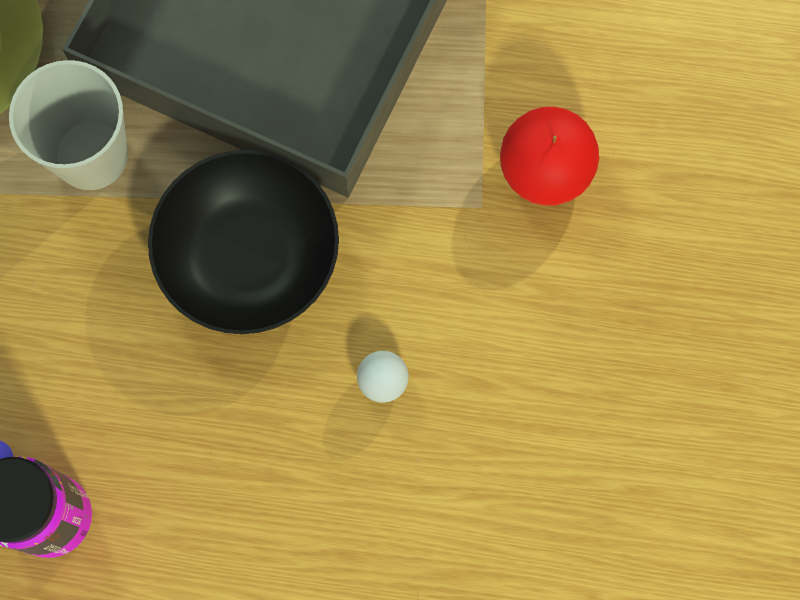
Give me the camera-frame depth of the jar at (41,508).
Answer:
107cm, roughly.
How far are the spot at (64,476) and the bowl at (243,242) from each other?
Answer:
~23cm
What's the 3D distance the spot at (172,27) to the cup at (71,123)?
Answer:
12cm or so.
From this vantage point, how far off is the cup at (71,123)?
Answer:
It's roughly 126cm from the lens.
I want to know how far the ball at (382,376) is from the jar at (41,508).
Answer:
It's about 27cm.
